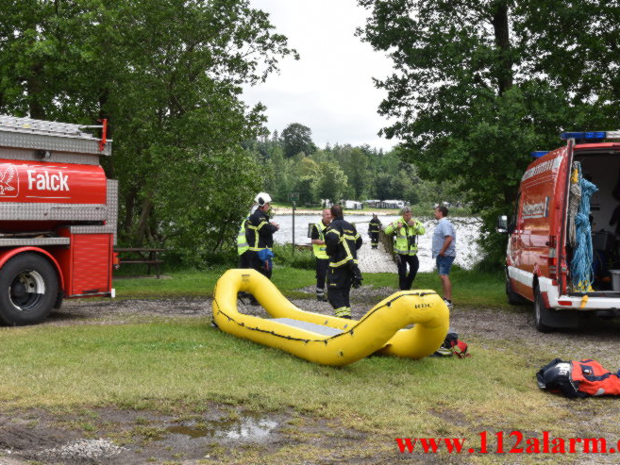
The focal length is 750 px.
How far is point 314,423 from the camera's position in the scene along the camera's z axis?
5.78m

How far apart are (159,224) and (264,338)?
13.7 m

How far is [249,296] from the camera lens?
1351 cm

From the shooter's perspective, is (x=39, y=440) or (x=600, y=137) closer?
(x=39, y=440)

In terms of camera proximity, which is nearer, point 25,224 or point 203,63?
point 25,224

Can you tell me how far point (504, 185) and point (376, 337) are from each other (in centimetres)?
1087

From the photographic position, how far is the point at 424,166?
54.5 feet

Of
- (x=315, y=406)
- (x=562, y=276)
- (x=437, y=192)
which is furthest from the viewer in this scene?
(x=437, y=192)

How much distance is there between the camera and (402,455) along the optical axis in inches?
200

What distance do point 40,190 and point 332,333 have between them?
5209 mm

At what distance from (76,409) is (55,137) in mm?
6374

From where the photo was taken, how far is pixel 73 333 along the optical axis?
9754 millimetres

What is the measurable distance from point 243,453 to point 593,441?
8.36 ft

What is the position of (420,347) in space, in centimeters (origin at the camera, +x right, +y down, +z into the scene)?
(118, 123, 796)

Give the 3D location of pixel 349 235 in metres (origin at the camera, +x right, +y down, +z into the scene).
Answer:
(0.54, 0.04, 10.25)

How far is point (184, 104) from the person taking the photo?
64.0ft

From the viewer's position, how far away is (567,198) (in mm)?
9947

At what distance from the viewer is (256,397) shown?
6.43 meters

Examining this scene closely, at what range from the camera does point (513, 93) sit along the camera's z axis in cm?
1540

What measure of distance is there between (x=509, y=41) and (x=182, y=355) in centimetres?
1278

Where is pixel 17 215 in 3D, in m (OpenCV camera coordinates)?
(-4.17, -0.24, 10.68)

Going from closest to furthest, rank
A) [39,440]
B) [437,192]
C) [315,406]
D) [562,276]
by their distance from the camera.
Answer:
[39,440] < [315,406] < [562,276] < [437,192]

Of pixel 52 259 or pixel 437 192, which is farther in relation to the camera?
pixel 437 192
